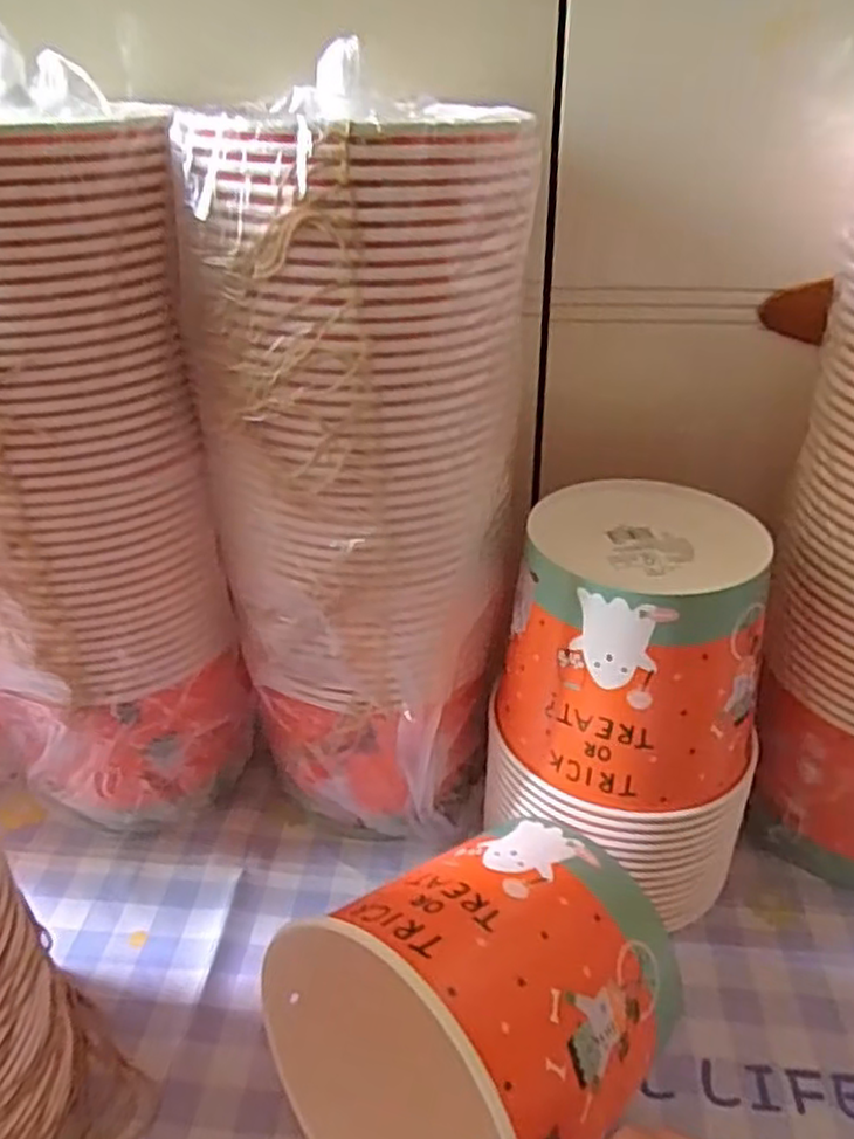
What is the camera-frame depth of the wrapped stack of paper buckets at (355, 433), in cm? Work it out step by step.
Edge pixels: (350, 35), (350, 822)
Physical span across the view ≈ 44.1 cm
Span in the image = 822 - 35 = 787 px
Focal length ≈ 830 px
Depth = focal length × physical span / span in the image = 830 × 44.1 / 787 = 46.5 cm
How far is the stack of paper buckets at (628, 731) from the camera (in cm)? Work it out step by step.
Edge pixels: (750, 513), (666, 928)
Physical span across the view ≈ 25.7 cm
Span in the image = √((750 - 666)² + (928 - 513)²) = 423 px
Depth = focal length × physical span / span in the image = 830 × 25.7 / 423 = 50.4 cm
